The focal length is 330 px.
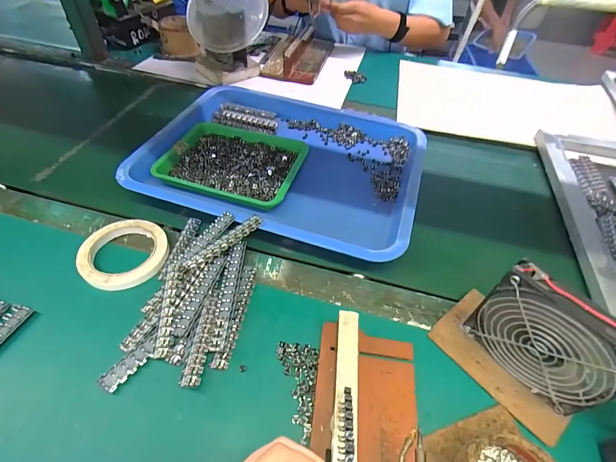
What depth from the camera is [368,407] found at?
32.5cm

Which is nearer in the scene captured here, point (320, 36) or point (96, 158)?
point (96, 158)

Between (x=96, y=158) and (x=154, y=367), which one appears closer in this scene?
(x=154, y=367)

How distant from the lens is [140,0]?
87.7cm

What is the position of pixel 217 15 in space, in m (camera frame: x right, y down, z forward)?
(-0.182, -0.433, 0.672)

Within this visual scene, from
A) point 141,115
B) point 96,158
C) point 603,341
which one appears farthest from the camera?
point 141,115

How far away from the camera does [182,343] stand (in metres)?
0.355

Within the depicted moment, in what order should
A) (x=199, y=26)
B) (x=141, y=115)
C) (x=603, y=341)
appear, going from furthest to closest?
1. (x=199, y=26)
2. (x=141, y=115)
3. (x=603, y=341)

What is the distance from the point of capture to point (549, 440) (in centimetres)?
31.8

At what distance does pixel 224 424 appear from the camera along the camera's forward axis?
32.2 cm

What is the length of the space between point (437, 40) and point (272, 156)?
67.9 cm

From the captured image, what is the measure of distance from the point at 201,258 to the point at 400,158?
0.392 meters

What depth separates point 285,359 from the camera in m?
0.353

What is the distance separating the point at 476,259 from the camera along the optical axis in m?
0.492

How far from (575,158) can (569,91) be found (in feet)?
1.041

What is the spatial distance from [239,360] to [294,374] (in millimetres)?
59

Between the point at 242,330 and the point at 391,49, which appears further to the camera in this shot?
the point at 391,49

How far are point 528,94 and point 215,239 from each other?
85.6cm

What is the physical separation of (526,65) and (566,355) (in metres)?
2.614

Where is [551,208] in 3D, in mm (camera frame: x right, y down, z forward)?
(392, -36, 538)

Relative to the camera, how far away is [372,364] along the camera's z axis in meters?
0.354

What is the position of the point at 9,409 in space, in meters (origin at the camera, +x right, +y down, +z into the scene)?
(-0.276, 0.165, 0.309)

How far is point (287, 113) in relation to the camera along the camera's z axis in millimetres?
672
